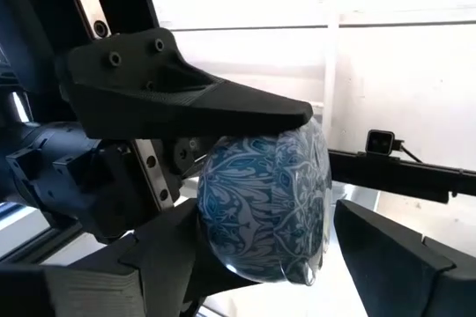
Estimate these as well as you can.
Prompt: How much is the width of the blue patterned round candle holder? Report lengths in cm.
Response: Approximately 4.6cm.

